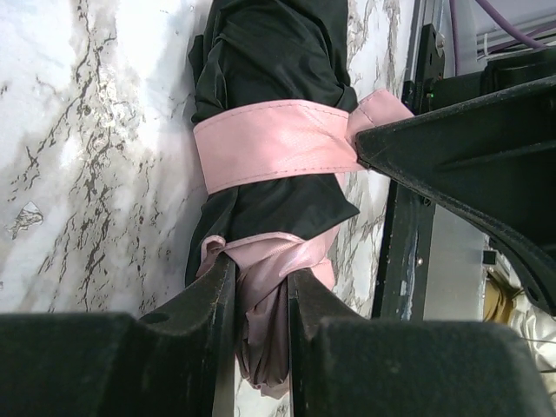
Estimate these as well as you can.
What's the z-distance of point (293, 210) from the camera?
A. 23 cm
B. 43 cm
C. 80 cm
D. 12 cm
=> D. 12 cm
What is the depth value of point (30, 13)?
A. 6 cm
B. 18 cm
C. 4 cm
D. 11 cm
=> D. 11 cm
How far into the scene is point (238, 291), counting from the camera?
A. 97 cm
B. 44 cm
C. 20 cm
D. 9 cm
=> D. 9 cm
